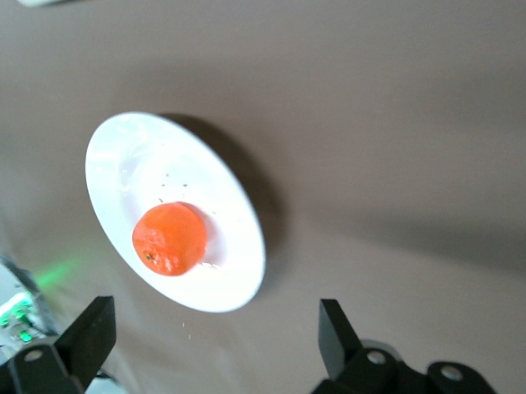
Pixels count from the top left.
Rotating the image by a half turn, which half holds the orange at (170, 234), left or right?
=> Right
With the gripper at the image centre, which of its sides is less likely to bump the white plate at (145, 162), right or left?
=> Right
